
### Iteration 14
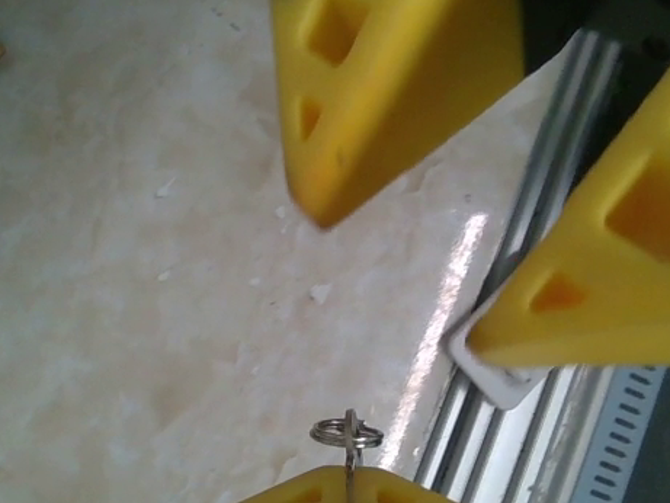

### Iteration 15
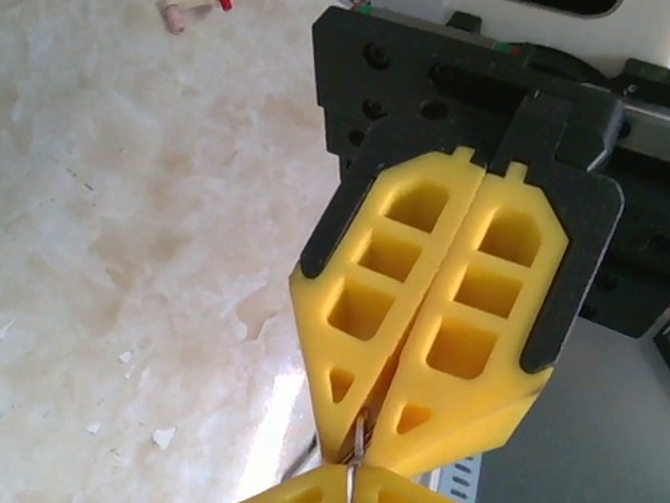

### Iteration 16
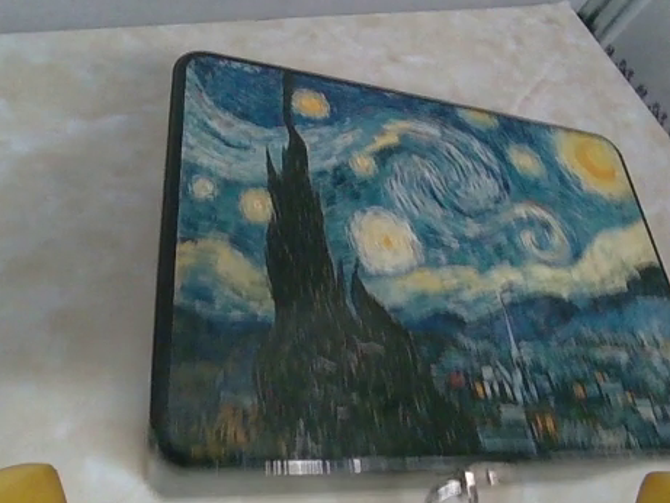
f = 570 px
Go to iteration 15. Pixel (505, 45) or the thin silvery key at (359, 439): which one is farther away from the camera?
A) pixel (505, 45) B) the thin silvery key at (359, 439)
A) pixel (505, 45)

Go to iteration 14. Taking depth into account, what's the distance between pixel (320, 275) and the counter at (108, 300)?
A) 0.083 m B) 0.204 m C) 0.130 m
C) 0.130 m

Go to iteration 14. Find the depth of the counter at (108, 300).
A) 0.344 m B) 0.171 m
A) 0.344 m

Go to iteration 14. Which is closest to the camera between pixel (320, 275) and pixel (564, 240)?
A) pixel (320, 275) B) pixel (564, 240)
B) pixel (564, 240)

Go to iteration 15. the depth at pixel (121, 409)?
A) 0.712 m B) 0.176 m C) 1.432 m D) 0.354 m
D) 0.354 m

